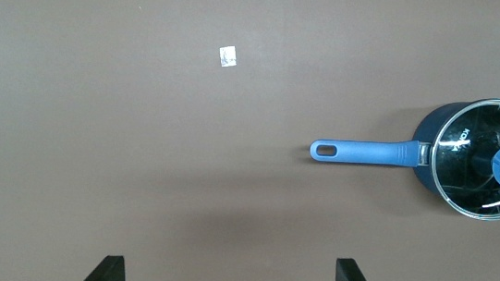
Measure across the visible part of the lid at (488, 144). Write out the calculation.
True span ~ 17.1 cm
Edge pixels: (488, 100), (488, 219)
Span in pixels = 219 - 100 = 119 px
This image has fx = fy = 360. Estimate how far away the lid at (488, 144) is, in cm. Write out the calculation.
Depth = focal length * true span / span in pixels = 360 * 17.1 / 119 = 51.7 cm
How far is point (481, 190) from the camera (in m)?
0.511
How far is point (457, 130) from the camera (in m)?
0.503
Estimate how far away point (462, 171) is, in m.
0.507
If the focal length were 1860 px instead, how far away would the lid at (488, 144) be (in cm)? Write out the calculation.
Depth = focal length * true span / span in pixels = 1860 * 17.1 / 119 = 267.3 cm
